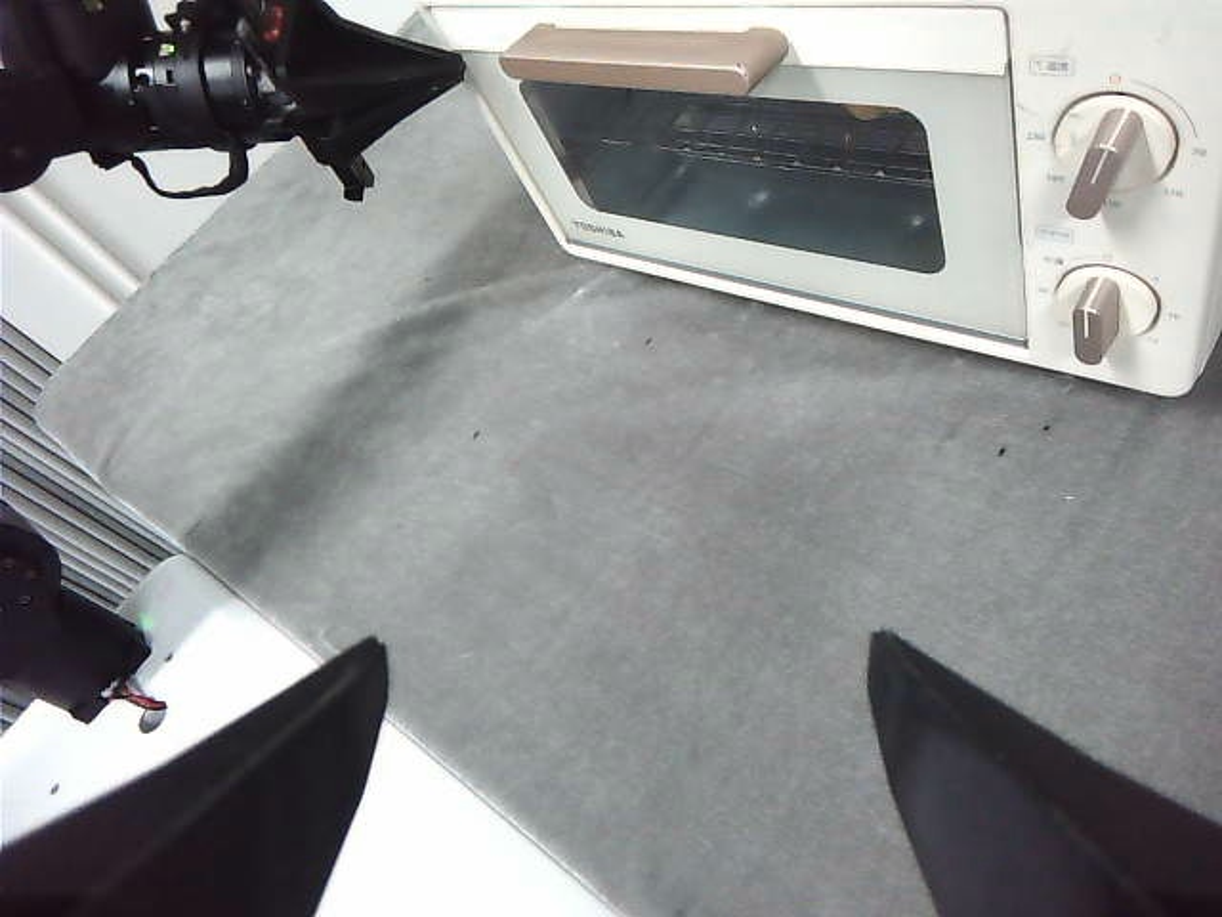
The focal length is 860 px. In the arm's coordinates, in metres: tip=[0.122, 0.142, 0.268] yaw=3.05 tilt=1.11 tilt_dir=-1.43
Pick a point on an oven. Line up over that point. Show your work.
Oven: at (802, 268)
Spot straight below the gripper: below the image
Offset right in the image ≈ 0.013 m
Offset up in the image ≈ 0.292 m
Image right, in the arm's axes = (cos(yaw), sin(yaw)) = (cos(3.05), sin(3.05)) = (-0.996, 0.091)
Image up, in the arm's axes = (-sin(yaw), cos(yaw)) = (-0.091, -0.996)
Move = offset right × image right + offset up × image up = 0.013 × (-0.996, 0.091) + 0.292 × (-0.091, -0.996) = (-0.040, -0.290) m
Goal = tip + move = (0.122, 0.142) + (-0.040, -0.290) = (0.082, -0.148) m
Length of the move = √((-0.040)² + (-0.290)²) = 0.293 m
Lined up to begin with (within 0.02 m)? 0.293 ≥ 0.02, so no
